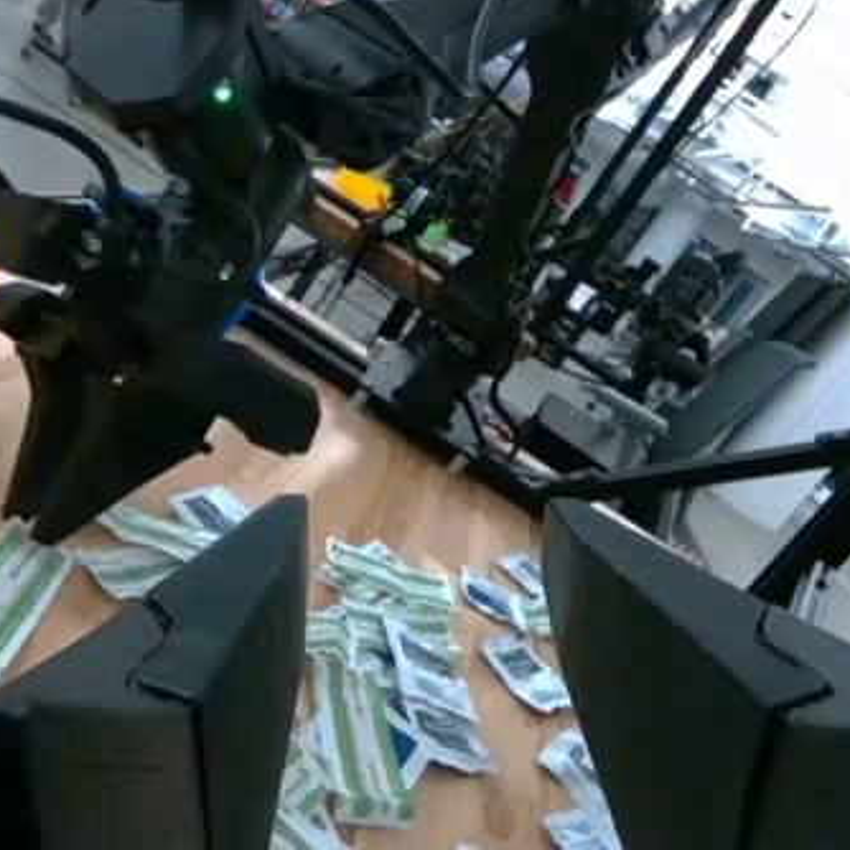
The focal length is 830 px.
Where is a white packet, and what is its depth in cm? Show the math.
Position in the image: (530, 675)
Edge pixels: (492, 636), (559, 709)
Span in the image = √((559 - 492)² + (709 - 636)²) = 99 px
Actual span ≈ 5.6 cm
Depth = focal length · actual span / span in the image = 830 · 5.6 / 99 = 46.9 cm
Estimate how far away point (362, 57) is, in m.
0.375
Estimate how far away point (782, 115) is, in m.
4.098
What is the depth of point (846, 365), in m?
3.681
